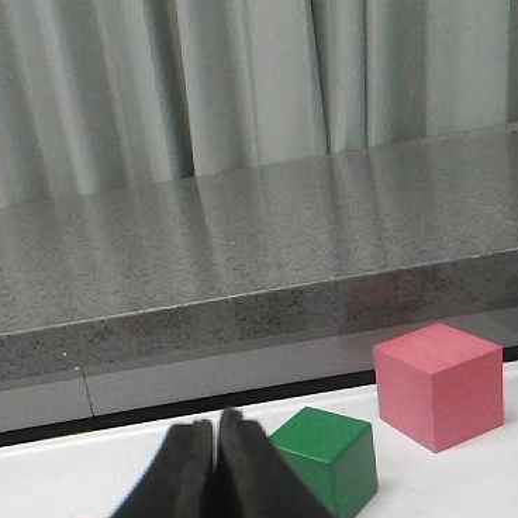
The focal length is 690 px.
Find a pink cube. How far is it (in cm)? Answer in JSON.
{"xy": [439, 373], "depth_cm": 44.8}
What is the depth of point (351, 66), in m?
1.072
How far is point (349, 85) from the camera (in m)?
1.081
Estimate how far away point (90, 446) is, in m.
0.547
